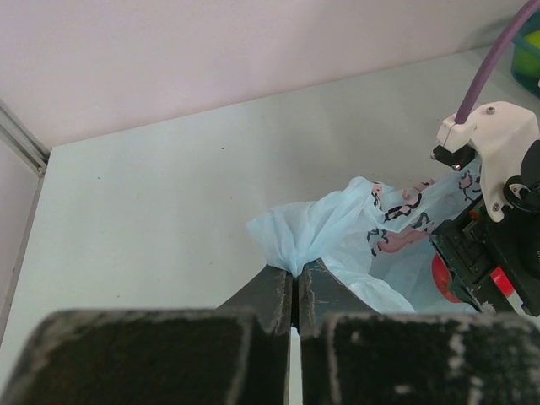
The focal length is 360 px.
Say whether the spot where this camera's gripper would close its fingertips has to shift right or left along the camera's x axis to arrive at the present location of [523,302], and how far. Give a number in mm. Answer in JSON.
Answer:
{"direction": "right", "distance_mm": 169}

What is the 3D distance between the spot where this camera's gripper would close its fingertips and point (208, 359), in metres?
0.12

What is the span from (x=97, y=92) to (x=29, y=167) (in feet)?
0.64

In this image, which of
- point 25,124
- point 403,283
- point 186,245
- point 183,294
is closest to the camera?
point 403,283

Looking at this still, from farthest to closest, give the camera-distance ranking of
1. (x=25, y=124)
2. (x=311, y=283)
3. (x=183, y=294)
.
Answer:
(x=25, y=124) → (x=183, y=294) → (x=311, y=283)

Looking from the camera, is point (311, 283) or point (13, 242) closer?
point (311, 283)

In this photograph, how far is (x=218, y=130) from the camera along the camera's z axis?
65.3cm

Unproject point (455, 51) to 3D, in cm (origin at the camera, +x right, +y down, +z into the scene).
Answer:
(36.5, -29.9, 68.2)

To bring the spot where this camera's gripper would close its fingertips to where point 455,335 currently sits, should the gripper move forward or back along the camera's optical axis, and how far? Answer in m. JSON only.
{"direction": "back", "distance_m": 0.117}

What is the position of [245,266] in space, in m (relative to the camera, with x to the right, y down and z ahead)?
(-0.031, 0.083, 0.479)

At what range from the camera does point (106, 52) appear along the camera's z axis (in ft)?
1.93

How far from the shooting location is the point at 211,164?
0.60m

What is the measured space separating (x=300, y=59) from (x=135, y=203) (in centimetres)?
37.4

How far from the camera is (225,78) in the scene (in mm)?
652

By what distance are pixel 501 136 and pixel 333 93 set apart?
475mm

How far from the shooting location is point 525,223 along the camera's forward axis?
0.754 feet

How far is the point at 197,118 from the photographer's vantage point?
68.2 centimetres

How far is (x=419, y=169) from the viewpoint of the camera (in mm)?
528

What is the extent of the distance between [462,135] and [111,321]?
0.806ft

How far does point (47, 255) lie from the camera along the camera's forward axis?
0.55 m

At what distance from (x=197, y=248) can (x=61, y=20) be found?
0.38m

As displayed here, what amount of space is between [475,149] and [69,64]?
0.60 metres

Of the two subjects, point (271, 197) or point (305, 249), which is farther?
point (271, 197)

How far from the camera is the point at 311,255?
4.57 inches

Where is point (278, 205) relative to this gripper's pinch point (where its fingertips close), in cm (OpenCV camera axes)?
(0.1, -1.5, 38.2)

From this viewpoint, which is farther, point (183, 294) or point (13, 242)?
point (13, 242)

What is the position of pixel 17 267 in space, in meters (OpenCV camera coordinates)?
(-0.373, 0.096, 0.568)
